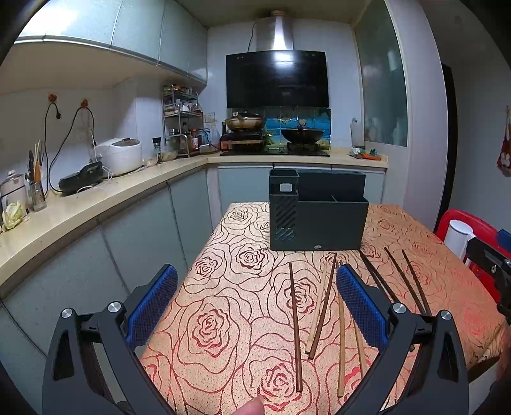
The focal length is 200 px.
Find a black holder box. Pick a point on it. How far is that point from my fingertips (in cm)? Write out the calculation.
Where the fingertips would meet: pixel (254, 263), depth ≈ 13.1 cm
Black holder box: pixel (318, 211), depth ≈ 37.4 cm
Forward = object depth - fingertip depth = 37.4 - 13.1 = 24.3 cm
Right of the fingertips ≈ 12.5 cm
Down from the fingertips ≈ -3.7 cm
Distance = √(forward² + right² + down²) = √(24.3² + 12.5² + (-3.7)²) = 27.6 cm
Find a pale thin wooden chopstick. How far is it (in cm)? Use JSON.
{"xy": [323, 277], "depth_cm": 32.8}
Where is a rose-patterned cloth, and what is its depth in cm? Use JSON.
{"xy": [220, 348], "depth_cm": 20.8}
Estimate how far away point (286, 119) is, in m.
1.557
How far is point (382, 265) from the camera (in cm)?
33.6
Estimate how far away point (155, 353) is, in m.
0.186
